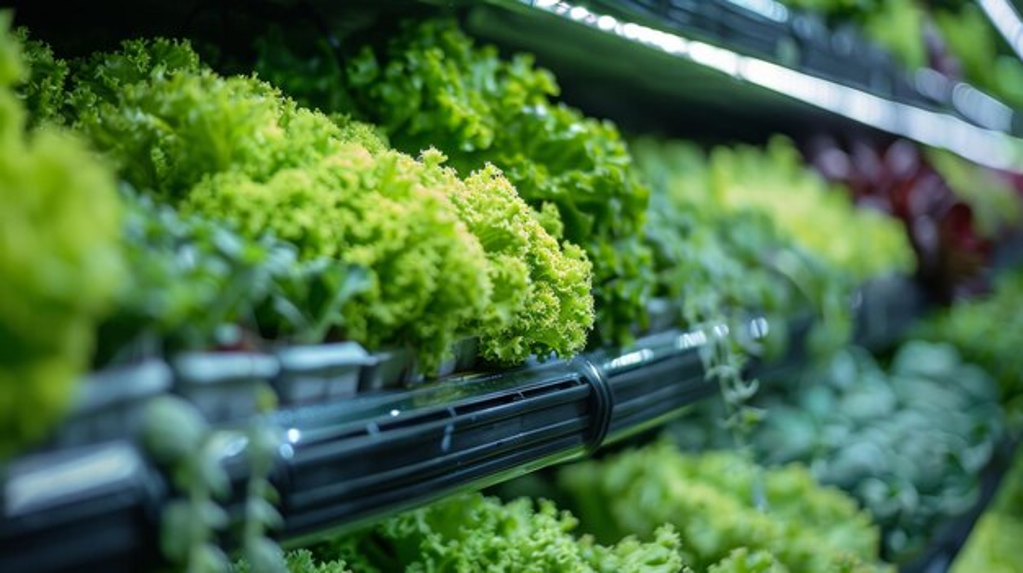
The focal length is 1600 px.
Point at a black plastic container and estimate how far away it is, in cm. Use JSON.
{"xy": [113, 404], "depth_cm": 82.3}
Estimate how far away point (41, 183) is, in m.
0.76
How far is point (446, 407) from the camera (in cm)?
107.7
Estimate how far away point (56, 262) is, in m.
0.74
